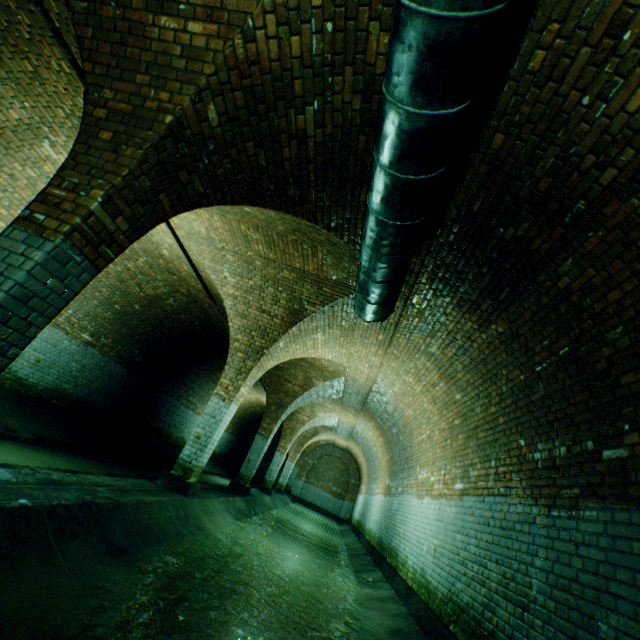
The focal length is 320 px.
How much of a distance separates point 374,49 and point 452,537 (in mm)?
6415

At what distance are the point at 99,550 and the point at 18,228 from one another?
3012 mm

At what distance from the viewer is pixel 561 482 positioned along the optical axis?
10.1 ft

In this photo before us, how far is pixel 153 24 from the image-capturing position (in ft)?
8.80

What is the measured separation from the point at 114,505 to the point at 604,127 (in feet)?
19.6

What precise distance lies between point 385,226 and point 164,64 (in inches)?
92.9

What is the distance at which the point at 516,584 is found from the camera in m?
3.23

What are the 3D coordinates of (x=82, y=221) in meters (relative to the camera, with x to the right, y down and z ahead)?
(-1.86, -0.77, 2.51)

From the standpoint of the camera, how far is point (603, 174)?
8.23 ft

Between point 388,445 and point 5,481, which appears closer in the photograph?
point 5,481

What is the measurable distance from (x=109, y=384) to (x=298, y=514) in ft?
41.9

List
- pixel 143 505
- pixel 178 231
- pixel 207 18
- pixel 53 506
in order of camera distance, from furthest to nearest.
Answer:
pixel 178 231
pixel 143 505
pixel 53 506
pixel 207 18

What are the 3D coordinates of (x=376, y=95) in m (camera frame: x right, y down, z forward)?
(0.54, -2.14, 3.05)

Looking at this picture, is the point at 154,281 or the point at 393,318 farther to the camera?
the point at 154,281

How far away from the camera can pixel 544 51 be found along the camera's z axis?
236 centimetres

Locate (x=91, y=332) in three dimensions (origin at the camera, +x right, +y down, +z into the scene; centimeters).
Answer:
(-632, 35, 885)

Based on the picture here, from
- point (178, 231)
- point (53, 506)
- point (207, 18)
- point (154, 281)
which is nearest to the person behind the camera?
point (207, 18)

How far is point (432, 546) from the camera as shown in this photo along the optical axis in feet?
18.8

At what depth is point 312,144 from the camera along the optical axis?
3.47 meters

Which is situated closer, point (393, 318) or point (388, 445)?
point (393, 318)

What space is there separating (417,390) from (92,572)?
6.53 m

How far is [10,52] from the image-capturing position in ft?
14.3

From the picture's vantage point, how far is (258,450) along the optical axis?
11023 millimetres
